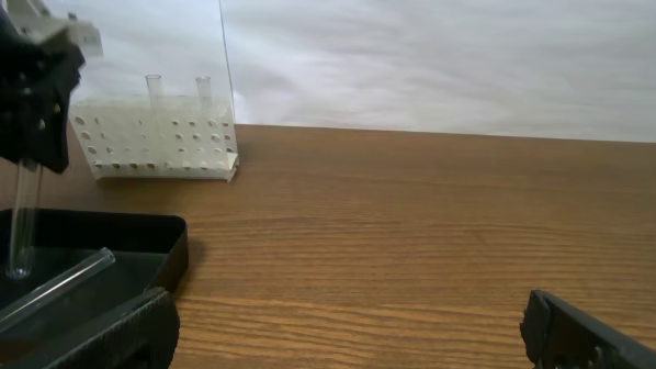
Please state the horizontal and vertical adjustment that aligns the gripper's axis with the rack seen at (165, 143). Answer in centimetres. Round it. left 23cm, down 7cm
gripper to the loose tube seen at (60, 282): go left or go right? left
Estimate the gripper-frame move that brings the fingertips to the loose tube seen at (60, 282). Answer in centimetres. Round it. left 25cm, down 14cm, forward 16cm
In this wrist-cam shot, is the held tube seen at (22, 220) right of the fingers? no
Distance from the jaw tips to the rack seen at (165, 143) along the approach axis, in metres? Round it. 0.34m
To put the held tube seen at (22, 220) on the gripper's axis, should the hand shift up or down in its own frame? down
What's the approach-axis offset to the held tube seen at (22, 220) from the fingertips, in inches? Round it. 7in
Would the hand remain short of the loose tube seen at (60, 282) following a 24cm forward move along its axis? no
